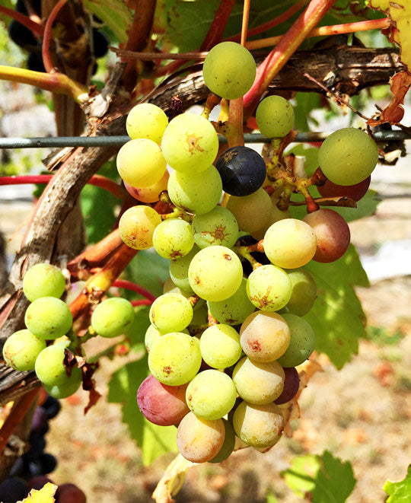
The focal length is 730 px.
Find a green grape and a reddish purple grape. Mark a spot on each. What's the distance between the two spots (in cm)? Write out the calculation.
Green grape: at (348, 156), depth ~ 17.4 cm
Reddish purple grape: at (329, 234), depth ~ 17.7 cm
Difference in the image plane ~ 1.9 cm
Depth difference = 17.7 - 17.4 = 0.3 cm
Distance = sqrt(difference in the image plane**2 + depth difference**2) = sqrt(1.9**2 + 0.3**2) = 1.9 cm
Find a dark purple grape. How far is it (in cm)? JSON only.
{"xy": [241, 170], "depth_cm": 17.3}
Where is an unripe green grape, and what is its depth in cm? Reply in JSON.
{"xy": [189, 144], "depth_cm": 16.2}
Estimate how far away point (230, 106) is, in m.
0.19
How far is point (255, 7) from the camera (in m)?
0.24
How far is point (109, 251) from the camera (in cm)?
23.3
